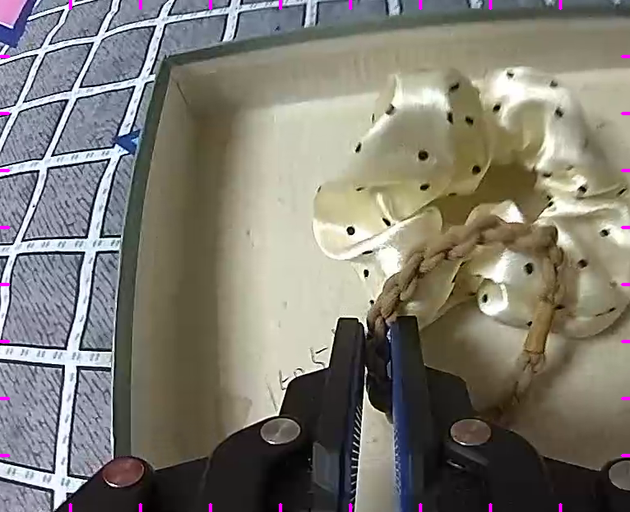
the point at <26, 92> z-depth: 0.233 meters
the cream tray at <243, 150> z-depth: 0.182 meters
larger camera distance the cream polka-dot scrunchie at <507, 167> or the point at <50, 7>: the point at <50, 7>
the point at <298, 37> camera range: 0.166 meters
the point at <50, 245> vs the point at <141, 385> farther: the point at <50, 245>
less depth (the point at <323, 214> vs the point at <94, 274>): the point at <323, 214>
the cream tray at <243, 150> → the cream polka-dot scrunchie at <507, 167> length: 0.093 meters
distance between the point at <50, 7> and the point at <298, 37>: 0.217 meters
